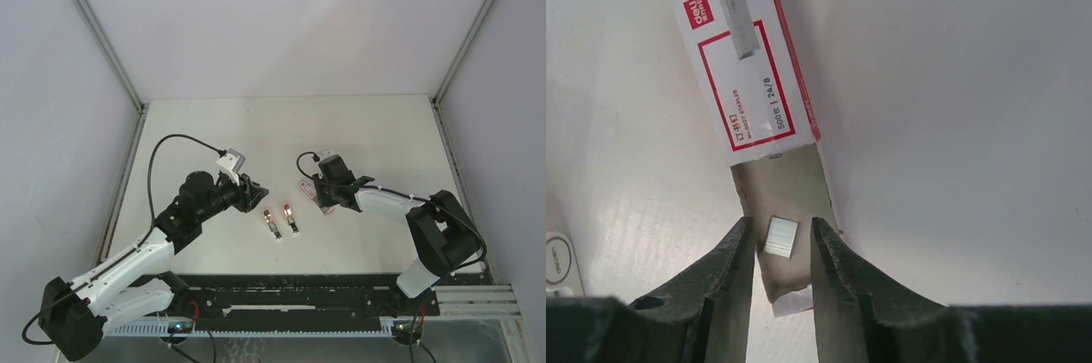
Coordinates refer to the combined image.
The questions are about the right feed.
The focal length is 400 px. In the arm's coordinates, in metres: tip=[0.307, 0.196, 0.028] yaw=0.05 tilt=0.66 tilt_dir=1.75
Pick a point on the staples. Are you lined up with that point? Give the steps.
Staples: at (781, 236)
Spot straight below the gripper: (786, 208)
Error right in the picture ≈ -0.003 m
Error up in the picture ≈ -0.013 m
Picture right, in the arm's axes = (cos(yaw), sin(yaw)) = (cos(0.05), sin(0.05)) = (0.999, 0.050)
Picture up, in the arm's axes = (-sin(yaw), cos(yaw)) = (-0.050, 0.999)
Move = error right * picture right + error up * picture up = -0.003 * (0.999, 0.050) + (-0.013) * (-0.050, 0.999) = (-0.002, -0.013) m
Goal = tip + move = (0.307, 0.196) + (-0.002, -0.013) = (0.305, 0.183) m
Distance to move = sqrt((-0.002)^2 + (-0.013)^2) = 0.013 m
Lined up (within 0.02 m)? 0.013 < 0.02, so yes
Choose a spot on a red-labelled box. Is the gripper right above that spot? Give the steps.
Red-labelled box: at (757, 74)
Spot straight below the gripper: (786, 208)
Error right in the picture ≈ -0.010 m
Error up in the picture ≈ 0.056 m
Picture right, in the arm's axes = (cos(yaw), sin(yaw)) = (cos(0.05), sin(0.05)) = (0.999, 0.050)
Picture up, in the arm's axes = (-sin(yaw), cos(yaw)) = (-0.050, 0.999)
Move = error right * picture right + error up * picture up = -0.010 * (0.999, 0.050) + 0.056 * (-0.050, 0.999) = (-0.013, 0.055) m
Goal = tip + move = (0.307, 0.196) + (-0.013, 0.055) = (0.294, 0.251) m
Distance to move = sqrt((-0.013)^2 + 0.055^2) = 0.057 m
Lined up (within 0.02 m)? 0.057 >= 0.02, so no
